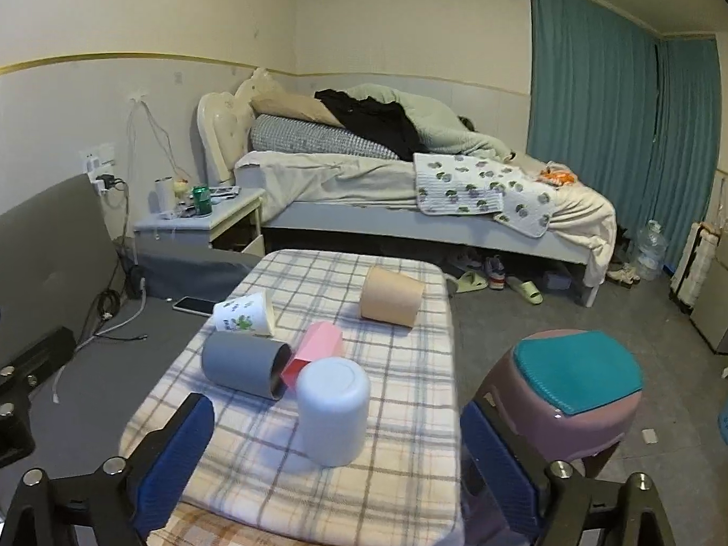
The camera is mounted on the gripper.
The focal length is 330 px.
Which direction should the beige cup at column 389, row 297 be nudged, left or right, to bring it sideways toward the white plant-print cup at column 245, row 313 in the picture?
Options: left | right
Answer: left
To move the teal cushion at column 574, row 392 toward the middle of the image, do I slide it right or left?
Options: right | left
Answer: left
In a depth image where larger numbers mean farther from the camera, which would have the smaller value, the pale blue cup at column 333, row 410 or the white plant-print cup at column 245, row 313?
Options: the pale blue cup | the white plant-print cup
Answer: the pale blue cup
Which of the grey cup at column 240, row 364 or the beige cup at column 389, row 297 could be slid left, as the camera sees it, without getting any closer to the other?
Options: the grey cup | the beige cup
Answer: the grey cup
